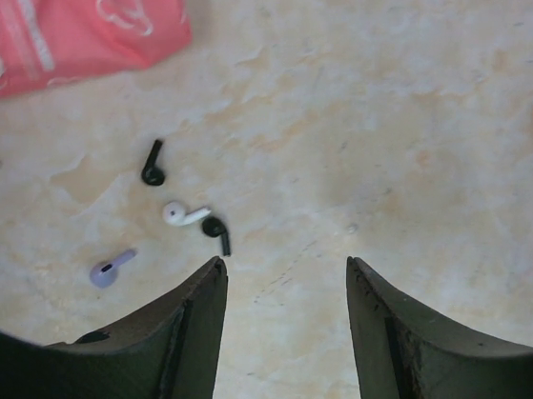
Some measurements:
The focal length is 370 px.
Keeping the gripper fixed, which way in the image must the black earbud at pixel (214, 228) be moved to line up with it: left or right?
right
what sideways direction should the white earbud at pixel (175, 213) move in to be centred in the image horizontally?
right
